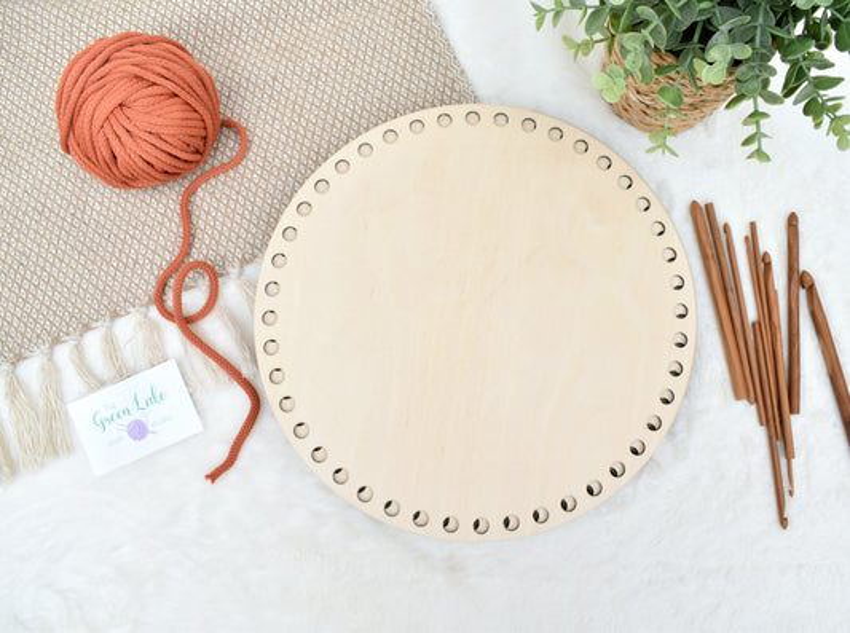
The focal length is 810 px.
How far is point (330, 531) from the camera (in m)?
0.63
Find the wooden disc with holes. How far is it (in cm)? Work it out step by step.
Location: (476, 321)
Edge pixels: (255, 327), (696, 321)
Apparent span = sqrt((696 - 255)^2 + (327 - 321)^2) = 441 px
True span: about 31.8 cm
Depth = focal length * true span / apparent span = 810 * 31.8 / 441 = 58.4 cm
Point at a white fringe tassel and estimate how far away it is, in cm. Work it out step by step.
Location: (53, 405)
Edge pixels: (43, 349), (61, 455)
Apparent span = sqrt((61 - 43)^2 + (455 - 349)^2) = 108 px
True span: about 8.3 cm
Depth = focal length * true span / apparent span = 810 * 8.3 / 108 = 62.3 cm
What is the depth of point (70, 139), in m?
0.59
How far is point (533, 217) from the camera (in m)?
0.59
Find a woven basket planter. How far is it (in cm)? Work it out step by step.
Location: (651, 104)
Edge pixels: (624, 93), (726, 101)
Apparent span = sqrt((726 - 624)^2 + (101 - 93)^2) = 102 px
True span: about 7.4 cm
Depth = focal length * true span / apparent span = 810 * 7.4 / 102 = 58.8 cm
